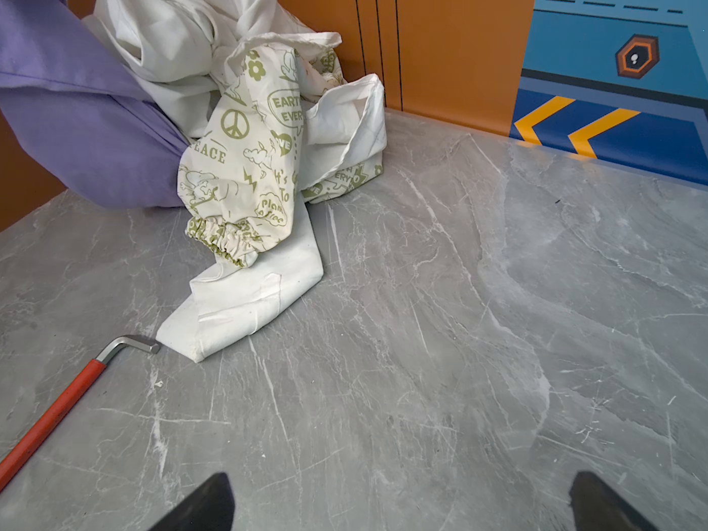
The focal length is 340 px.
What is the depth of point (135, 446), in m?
0.304
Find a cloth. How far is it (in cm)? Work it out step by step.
Pixel: (19, 51)
Endpoints: (22, 146), (98, 42)
Size in the image = sqrt((98 - 22)**2 + (146 - 42)**2) = 129 px
True size ~ 11.8 cm
Depth = focal length * true size / size in the image = 340 * 11.8 / 129 = 31.1 cm
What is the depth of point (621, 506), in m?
0.076
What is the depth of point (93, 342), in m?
0.369
